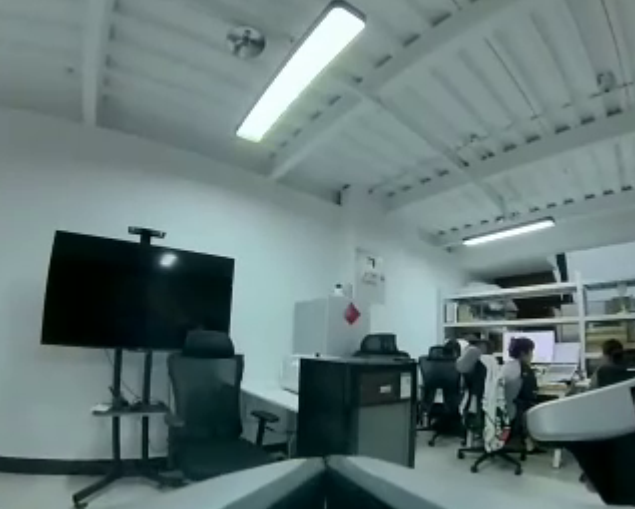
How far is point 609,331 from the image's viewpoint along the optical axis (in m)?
4.068

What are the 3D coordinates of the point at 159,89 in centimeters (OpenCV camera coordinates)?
(-188.6, -203.3, 333.9)

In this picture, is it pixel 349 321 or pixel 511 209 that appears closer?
pixel 349 321

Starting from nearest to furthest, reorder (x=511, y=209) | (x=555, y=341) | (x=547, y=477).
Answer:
1. (x=547, y=477)
2. (x=555, y=341)
3. (x=511, y=209)

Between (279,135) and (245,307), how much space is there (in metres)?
2.549

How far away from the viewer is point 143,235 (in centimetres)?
303.0

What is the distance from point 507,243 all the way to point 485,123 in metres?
4.462

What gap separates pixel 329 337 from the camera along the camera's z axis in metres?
3.832

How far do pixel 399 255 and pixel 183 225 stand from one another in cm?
432.9

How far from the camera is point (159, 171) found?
12.981 feet

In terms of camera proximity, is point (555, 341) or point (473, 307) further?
point (473, 307)

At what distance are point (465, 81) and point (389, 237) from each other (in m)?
3.556

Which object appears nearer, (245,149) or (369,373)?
(369,373)

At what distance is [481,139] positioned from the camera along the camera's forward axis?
4.106 m

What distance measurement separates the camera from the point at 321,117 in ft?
12.664

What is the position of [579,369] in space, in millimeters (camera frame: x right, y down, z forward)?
(4475, 1805, 3910)

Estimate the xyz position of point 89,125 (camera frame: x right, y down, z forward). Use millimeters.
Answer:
(-2980, -1792, 3465)

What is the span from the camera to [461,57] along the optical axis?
2857 millimetres

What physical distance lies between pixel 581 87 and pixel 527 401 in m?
4.066

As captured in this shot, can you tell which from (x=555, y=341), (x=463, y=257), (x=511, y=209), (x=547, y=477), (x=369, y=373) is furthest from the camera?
(x=463, y=257)

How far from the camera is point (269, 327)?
14.242 feet

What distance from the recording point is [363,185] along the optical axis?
5.860m

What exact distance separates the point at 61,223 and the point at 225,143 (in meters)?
2.491
